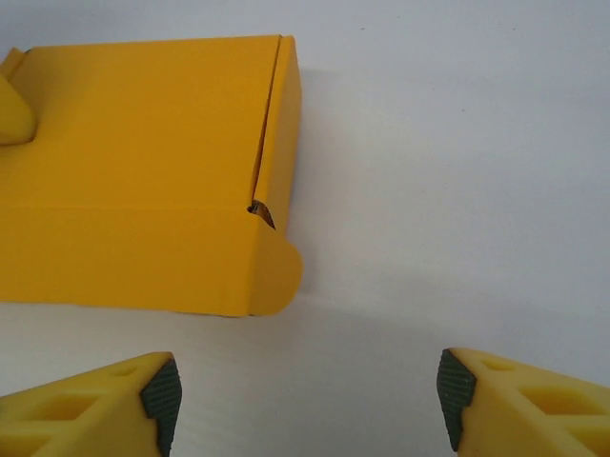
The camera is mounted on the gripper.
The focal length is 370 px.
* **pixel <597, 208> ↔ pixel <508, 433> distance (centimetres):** 15.9
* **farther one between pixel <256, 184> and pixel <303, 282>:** pixel <303, 282>
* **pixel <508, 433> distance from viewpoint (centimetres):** 6.4
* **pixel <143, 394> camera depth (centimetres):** 7.5
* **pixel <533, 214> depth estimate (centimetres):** 17.7
